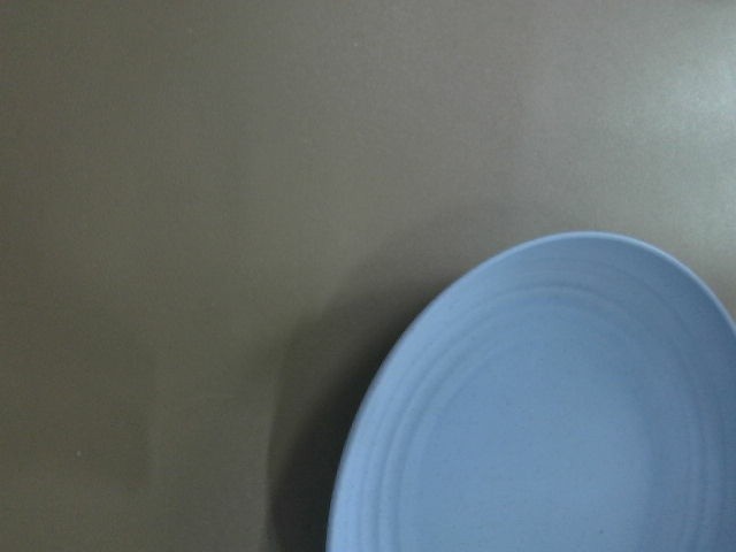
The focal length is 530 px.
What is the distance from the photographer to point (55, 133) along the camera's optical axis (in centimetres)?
16.8

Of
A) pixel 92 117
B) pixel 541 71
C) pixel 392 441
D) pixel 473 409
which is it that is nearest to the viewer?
pixel 92 117

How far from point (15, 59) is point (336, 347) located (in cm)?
14.0

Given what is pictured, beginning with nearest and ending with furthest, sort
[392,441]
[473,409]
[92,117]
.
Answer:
[92,117]
[392,441]
[473,409]

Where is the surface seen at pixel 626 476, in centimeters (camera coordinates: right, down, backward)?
(12.3, 9.4, -25.5)

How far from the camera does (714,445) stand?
10.48 inches

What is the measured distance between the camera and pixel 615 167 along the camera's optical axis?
259mm

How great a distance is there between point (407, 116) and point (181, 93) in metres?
0.087

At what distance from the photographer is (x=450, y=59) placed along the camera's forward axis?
224 mm

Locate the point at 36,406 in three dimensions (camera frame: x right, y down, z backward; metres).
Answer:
(-0.103, 0.039, -0.165)

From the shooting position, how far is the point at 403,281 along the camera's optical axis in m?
0.214

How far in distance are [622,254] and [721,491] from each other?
14.1cm

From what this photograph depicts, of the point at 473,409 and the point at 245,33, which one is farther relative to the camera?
the point at 473,409

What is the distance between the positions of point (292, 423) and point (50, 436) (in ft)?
0.254

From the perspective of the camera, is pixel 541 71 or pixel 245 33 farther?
pixel 541 71

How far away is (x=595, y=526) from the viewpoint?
247 mm

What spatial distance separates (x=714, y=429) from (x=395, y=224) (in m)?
0.196

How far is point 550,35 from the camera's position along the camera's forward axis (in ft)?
0.802

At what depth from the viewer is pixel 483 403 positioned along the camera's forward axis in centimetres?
22.4

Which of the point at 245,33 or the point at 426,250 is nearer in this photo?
the point at 245,33

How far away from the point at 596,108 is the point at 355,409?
0.180 metres

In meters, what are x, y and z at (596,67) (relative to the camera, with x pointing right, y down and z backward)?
(0.109, -0.101, -0.255)

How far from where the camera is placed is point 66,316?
0.552 ft
